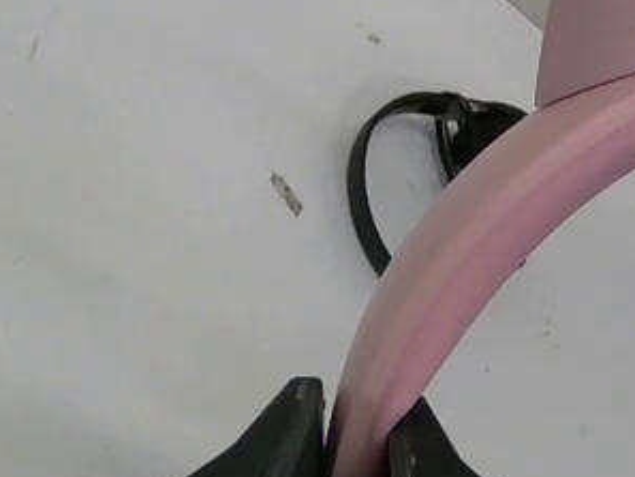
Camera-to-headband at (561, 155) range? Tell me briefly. 10.8cm from the camera.
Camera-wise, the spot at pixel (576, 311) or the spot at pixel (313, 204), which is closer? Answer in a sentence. The closer one is the spot at pixel (313, 204).
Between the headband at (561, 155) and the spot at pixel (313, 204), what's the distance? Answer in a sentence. That's roughly 47.0cm.
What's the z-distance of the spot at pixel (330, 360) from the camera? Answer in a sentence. The spot at pixel (330, 360) sits about 54.5cm away.
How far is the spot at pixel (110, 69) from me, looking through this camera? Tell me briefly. Close to 51.9cm.
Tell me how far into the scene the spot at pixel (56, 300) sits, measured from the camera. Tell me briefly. About 45.6cm from the camera.
